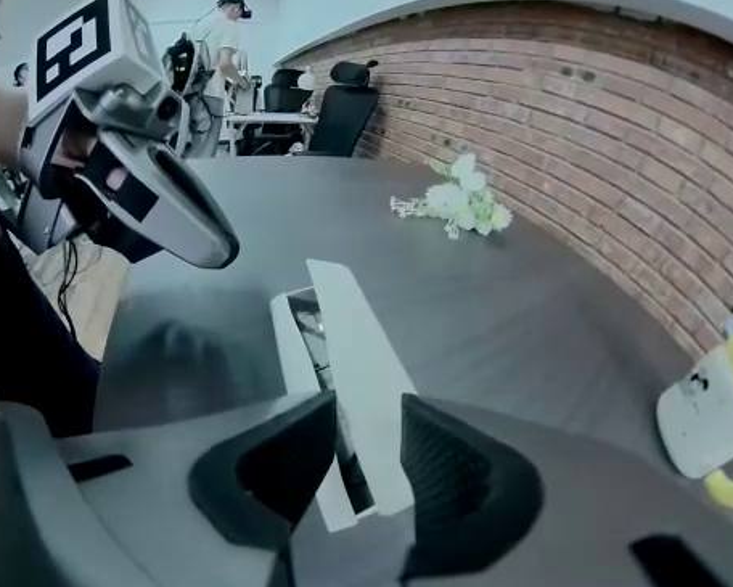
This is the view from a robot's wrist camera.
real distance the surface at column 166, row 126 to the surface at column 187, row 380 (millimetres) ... 179
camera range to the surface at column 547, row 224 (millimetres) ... 616
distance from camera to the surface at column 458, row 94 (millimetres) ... 734
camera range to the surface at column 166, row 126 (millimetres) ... 120
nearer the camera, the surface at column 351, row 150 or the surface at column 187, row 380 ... surface at column 187, row 380
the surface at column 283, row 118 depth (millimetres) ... 1508
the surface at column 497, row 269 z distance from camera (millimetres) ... 323
